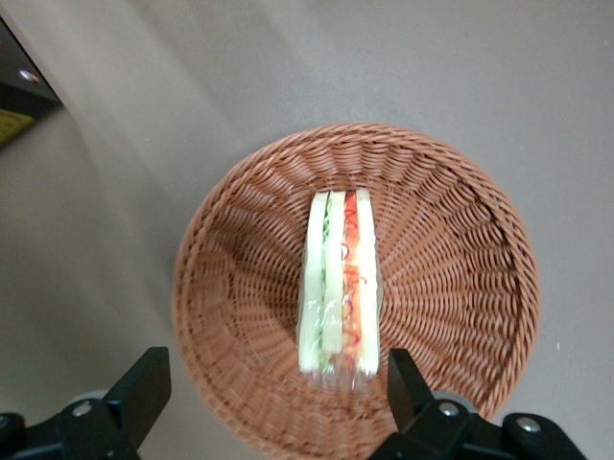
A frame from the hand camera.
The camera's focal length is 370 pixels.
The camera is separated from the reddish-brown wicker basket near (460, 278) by 33cm.
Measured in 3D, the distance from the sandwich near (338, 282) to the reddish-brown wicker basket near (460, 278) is 14cm.
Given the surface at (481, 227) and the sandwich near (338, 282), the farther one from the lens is the surface at (481, 227).
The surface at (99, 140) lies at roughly 34cm from the camera.
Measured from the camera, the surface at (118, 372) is 36cm away.
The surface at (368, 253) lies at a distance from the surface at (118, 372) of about 28cm.
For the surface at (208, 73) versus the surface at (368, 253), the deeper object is the surface at (208, 73).
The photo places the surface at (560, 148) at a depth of 34cm.
